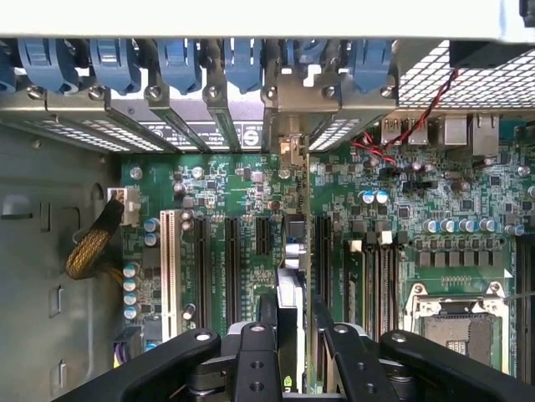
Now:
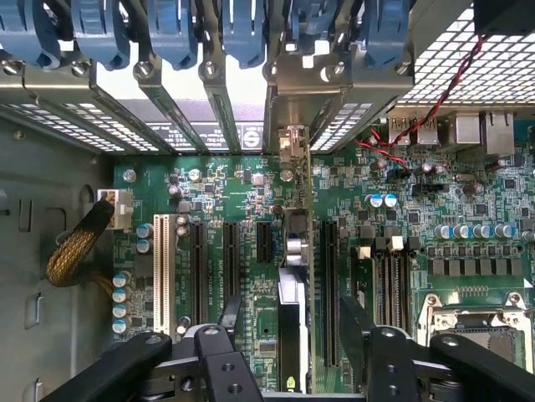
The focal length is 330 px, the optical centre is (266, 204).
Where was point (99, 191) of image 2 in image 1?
[109, 190]
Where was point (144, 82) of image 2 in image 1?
[153, 104]
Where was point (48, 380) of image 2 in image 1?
[71, 362]
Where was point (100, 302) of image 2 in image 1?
[112, 291]
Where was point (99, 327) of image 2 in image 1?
[112, 313]
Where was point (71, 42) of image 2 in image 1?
[87, 68]
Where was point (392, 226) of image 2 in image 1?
[383, 221]
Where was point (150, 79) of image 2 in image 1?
[159, 102]
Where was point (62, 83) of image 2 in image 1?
[80, 106]
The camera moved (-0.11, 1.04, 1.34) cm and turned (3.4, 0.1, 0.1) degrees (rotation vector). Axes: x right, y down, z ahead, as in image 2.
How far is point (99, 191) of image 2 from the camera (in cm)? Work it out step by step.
Match in image 1: (109, 190)
Lens distortion: small
Corrected for the turn = (109, 190) rotated by (-3.4, -0.1, -0.1) degrees = (108, 210)
Disparity in y = 210 - 191 = 19 px
Pixels from centre = 210 - 204 = 6 px
Depth = (focal length * move down - pixels from centre * move ahead) / disparity = (330 * 1.04 - 6 * 1.34) / 19 = (343.2 - 8.04) / 19 = 335.16 / 19 = 17.6 cm
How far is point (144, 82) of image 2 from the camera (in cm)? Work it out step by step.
Match in image 1: (153, 104)
Lens distortion: small
Corrected for the turn = (153, 104) rotated by (-3.4, -0.1, -0.1) degrees = (154, 125)
Disparity in y = 125 - 82 = 43 px
Pixels from centre = 125 - 204 = -79 px
Depth = (focal length * move down - pixels from centre * move ahead) / disparity = (330 * 1.04 - (-79) * 1.34) / 43 = (343.2 - (-105.86)) / 43 = 449.06 / 43 = 10.4 cm
